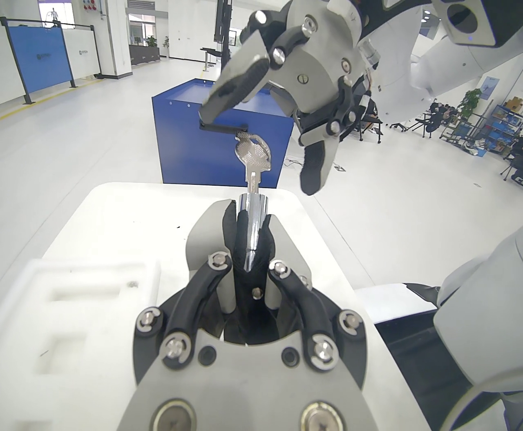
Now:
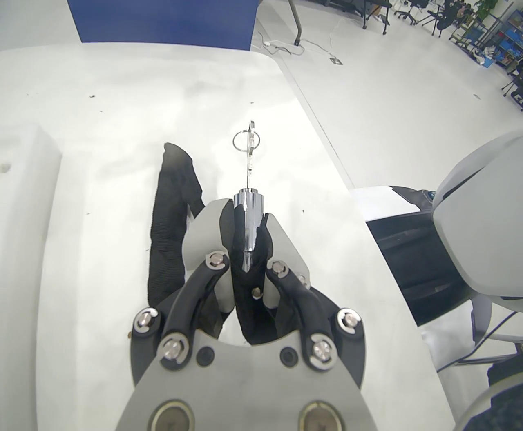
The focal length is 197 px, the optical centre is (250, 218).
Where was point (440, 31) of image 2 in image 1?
[430, 133]
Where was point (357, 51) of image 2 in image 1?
[357, 158]
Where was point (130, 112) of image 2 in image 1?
hidden
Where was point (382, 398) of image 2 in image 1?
out of view
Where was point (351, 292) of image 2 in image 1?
[368, 390]
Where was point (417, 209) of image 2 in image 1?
[433, 307]
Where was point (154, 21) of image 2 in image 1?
[215, 171]
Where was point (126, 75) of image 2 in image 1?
[198, 211]
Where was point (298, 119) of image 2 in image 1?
[316, 242]
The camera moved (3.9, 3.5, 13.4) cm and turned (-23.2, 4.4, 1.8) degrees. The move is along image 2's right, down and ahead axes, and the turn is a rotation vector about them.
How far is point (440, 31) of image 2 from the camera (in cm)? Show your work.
In image 1: (430, 133)
Lens distortion: too large to triangulate
Depth by eye ≈ 381.1 cm
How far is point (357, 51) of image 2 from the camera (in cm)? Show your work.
In image 1: (357, 158)
Lens distortion: too large to triangulate
Depth by eye ≈ 232.1 cm
